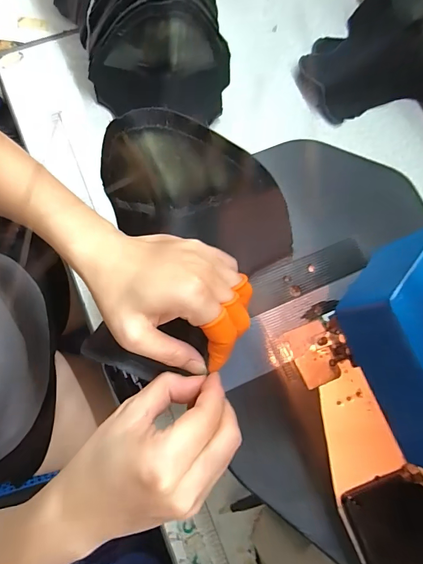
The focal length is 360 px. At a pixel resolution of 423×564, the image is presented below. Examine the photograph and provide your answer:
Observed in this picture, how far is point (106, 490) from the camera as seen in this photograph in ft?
0.626

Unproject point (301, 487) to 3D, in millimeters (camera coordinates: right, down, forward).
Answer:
(54, 140, 269)

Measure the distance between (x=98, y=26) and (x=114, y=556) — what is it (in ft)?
2.716

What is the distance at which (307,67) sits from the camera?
53.1cm

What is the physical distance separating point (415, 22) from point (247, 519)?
610mm

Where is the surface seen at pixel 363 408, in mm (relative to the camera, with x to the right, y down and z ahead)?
(101, 89, 289)

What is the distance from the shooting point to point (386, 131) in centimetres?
53.9

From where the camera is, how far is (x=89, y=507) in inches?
7.71

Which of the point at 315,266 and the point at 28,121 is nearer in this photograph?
the point at 315,266

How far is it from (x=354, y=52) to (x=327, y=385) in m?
0.471

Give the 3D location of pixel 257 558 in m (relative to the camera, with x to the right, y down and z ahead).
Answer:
(0.039, 0.300, 0.422)

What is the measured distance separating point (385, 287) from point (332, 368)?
11.8cm

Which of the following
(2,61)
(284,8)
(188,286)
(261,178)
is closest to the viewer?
(188,286)

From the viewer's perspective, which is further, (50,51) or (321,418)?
(50,51)

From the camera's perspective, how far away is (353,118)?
21.16 inches

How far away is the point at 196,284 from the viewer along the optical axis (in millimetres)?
219

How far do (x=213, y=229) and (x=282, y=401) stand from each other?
0.135 metres

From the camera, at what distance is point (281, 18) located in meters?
0.534

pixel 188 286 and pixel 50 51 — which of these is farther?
pixel 50 51

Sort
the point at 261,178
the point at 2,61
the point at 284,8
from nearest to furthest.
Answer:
the point at 261,178
the point at 2,61
the point at 284,8

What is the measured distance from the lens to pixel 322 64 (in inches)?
20.98

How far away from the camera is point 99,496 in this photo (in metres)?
0.193

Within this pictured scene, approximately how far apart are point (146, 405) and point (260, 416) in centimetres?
9.0
